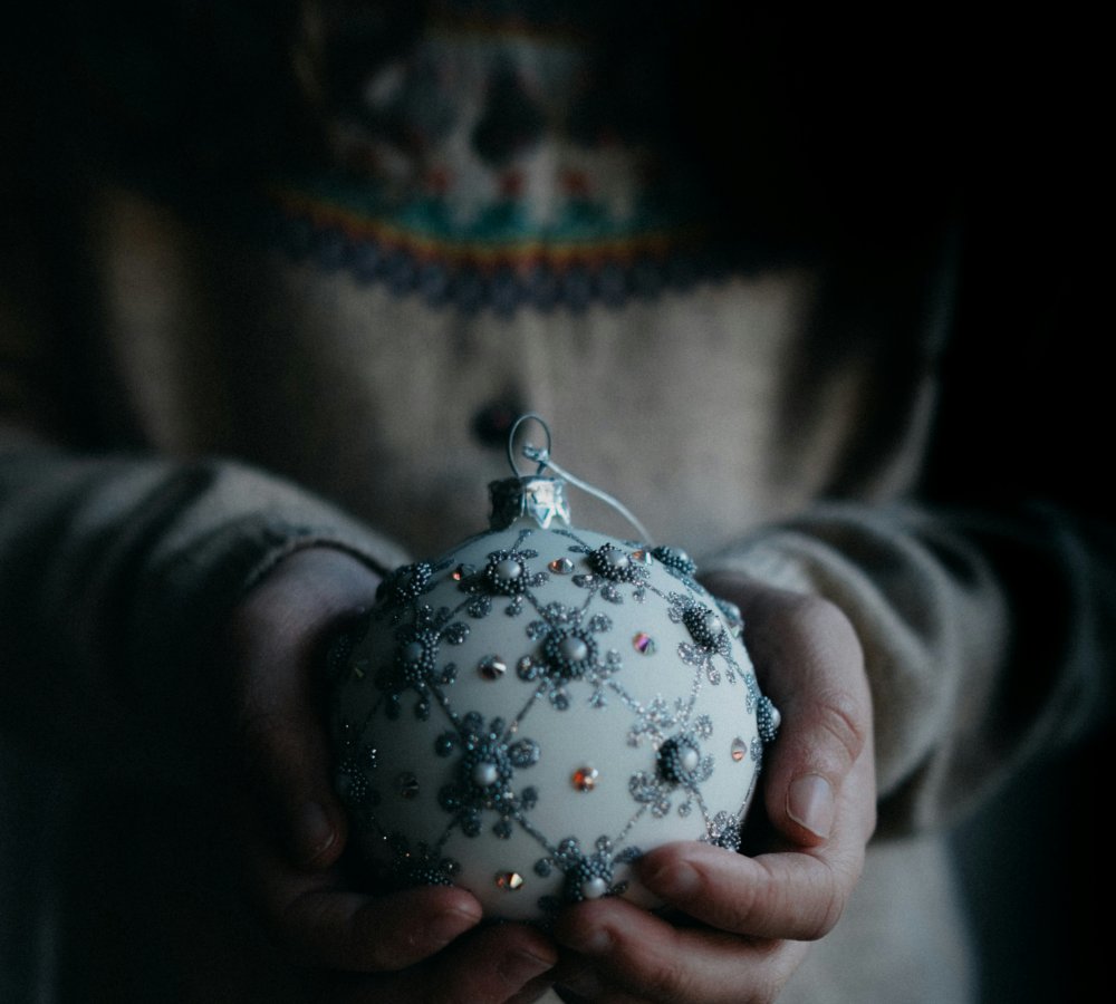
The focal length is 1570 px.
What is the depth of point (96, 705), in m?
0.403
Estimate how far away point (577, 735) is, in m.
0.286
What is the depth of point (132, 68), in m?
0.424
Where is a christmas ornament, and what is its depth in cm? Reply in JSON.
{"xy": [546, 710], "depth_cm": 28.6}
